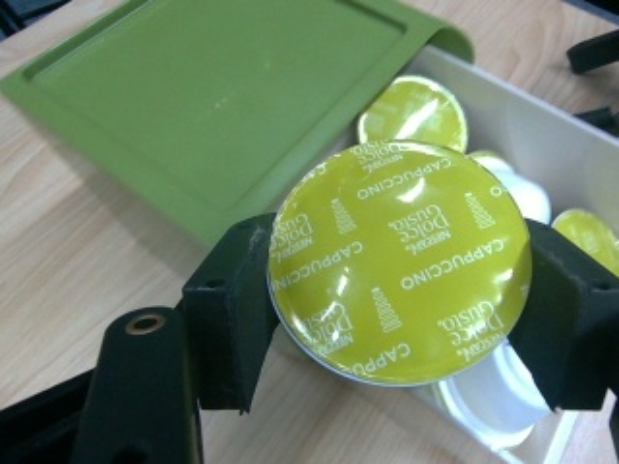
Prompt: Could you check which is nearer to the camera, pixel [26, 55] or pixel [548, 190]?
Response: Pixel [548, 190]

Prompt: Farther one, pixel [469, 124] or pixel [95, 213]?
Response: Pixel [95, 213]

Prompt: Need to know if pixel [10, 217] is further from the camera than pixel [521, 391]. (yes/no)
Response: Yes

Prompt: Depth estimate for pixel [269, 447], please. Spell it out.
Response: Two hundred twenty-two millimetres

Prompt: How far are pixel [521, 391] and pixel [269, 447] from each other? Spell it out.
Response: One hundred thirty-five millimetres

